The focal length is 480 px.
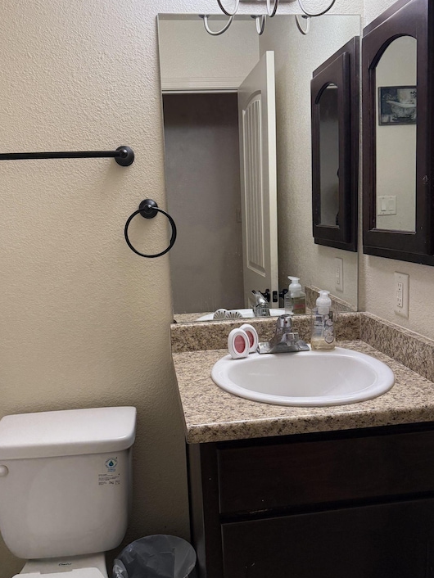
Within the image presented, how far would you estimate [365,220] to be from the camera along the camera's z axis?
1466 millimetres

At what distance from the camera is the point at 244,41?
142cm

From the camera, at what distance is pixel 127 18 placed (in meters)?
1.39

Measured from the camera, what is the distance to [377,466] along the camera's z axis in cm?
104

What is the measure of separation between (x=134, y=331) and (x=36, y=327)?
0.30 m

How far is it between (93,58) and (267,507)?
1282mm

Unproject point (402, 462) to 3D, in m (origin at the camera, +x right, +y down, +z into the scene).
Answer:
(0.40, 0.37, 1.05)

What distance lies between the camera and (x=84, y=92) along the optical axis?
140 cm

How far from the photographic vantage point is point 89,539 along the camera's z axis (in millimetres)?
1352

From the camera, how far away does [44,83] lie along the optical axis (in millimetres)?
1385

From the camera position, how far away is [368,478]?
1.04m

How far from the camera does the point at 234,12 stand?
132 cm

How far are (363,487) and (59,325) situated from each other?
0.97m

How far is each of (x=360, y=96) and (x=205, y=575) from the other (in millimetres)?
1357

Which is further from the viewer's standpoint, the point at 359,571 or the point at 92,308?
the point at 92,308

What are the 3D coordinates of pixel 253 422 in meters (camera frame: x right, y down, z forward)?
(0.07, 0.27, 0.96)

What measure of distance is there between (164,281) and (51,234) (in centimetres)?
37

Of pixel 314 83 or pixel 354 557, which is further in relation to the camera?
pixel 314 83

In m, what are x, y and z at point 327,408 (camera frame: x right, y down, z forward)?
(0.23, 0.25, 1.01)

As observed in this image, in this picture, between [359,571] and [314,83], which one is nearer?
[359,571]

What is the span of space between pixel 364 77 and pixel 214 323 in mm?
863
